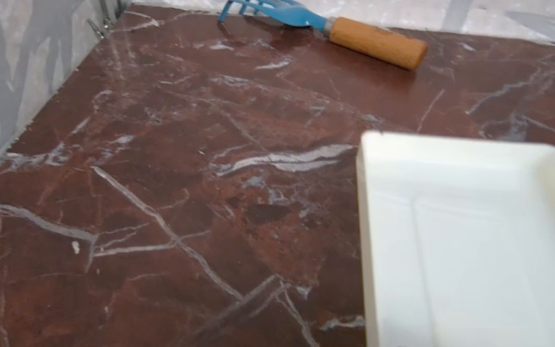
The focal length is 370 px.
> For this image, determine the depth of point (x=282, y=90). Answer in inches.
12.6 inches
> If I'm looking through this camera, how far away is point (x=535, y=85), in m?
0.343 meters
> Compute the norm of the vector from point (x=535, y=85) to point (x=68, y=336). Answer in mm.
383 millimeters
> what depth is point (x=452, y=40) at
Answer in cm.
38.1 centimeters
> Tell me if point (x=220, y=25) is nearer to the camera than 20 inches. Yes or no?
yes
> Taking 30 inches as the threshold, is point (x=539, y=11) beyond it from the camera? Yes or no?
no
